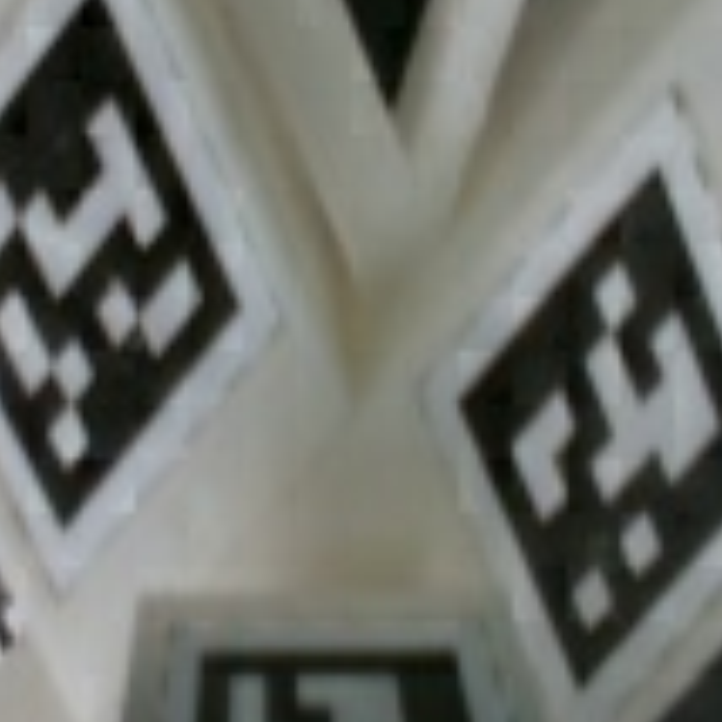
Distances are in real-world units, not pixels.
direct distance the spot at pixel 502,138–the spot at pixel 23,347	4 centimetres
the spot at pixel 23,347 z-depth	9 centimetres
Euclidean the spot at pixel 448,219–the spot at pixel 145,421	3 centimetres
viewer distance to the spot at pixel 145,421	9 centimetres
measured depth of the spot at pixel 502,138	10 centimetres
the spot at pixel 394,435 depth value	10 centimetres
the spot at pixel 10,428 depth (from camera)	9 centimetres
